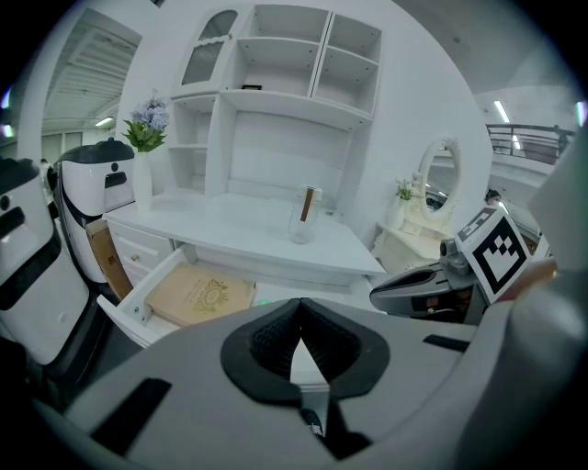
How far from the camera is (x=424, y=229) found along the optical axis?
82.6 cm

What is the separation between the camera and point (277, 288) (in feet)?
1.258

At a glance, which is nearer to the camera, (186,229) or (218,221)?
(186,229)

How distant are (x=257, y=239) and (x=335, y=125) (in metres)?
0.759

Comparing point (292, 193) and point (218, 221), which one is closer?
point (218, 221)

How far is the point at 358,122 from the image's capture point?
527mm

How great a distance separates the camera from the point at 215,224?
387mm

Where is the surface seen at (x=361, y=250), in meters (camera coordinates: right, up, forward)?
(0.222, -0.057, 0.448)

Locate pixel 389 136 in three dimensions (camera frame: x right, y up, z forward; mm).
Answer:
(595, 627, 686)

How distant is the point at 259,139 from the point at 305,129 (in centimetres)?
27.3

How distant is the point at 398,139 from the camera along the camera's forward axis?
689 mm

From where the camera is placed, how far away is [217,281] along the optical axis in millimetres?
300

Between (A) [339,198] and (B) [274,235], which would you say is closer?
(B) [274,235]

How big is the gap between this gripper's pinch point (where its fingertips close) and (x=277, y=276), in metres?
0.330

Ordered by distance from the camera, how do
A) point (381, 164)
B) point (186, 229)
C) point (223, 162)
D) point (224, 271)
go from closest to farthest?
point (186, 229), point (224, 271), point (223, 162), point (381, 164)

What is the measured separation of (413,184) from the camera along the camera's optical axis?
0.806m

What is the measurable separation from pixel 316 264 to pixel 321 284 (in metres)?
0.146

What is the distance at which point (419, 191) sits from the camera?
0.796m

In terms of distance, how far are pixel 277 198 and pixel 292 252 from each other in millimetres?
574

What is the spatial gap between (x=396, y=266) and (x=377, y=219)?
36.8 cm

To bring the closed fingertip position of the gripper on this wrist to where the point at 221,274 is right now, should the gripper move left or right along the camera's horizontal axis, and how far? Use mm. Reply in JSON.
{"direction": "left", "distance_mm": 198}

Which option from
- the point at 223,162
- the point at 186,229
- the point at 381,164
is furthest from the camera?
the point at 381,164

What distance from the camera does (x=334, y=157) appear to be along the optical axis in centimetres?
75.9

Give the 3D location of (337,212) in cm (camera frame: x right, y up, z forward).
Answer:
(22.6, 11.6, 73.9)

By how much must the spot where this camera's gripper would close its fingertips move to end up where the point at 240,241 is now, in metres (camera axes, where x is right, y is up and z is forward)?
(-0.150, 0.032, 0.226)

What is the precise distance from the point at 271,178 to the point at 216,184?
0.322 meters

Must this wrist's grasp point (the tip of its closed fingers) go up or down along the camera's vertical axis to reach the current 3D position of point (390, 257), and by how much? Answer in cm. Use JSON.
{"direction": "down", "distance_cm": 10.5}
